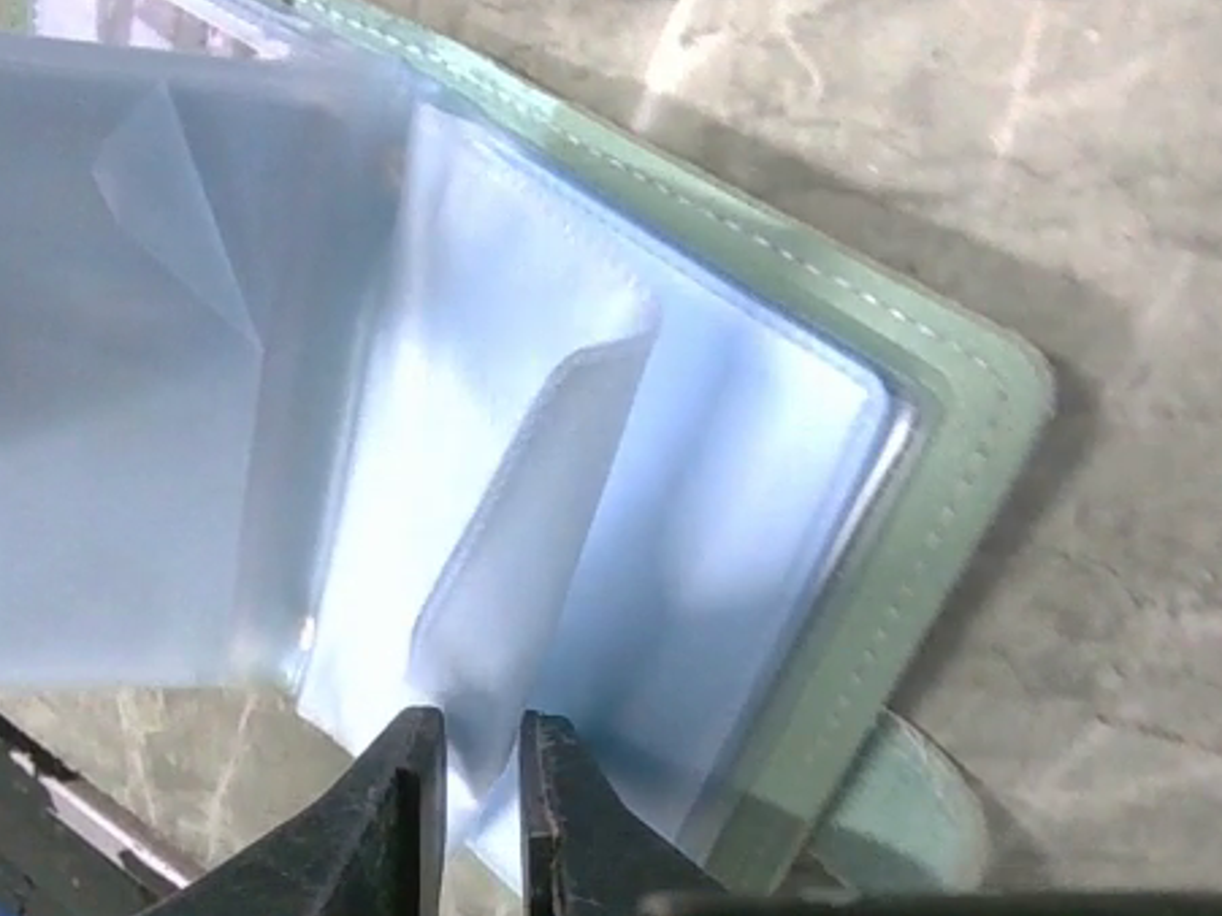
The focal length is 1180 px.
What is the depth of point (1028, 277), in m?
0.102
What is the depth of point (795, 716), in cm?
13.1
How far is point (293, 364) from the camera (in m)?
0.148
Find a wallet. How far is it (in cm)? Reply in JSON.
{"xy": [464, 429], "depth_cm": 14.4}
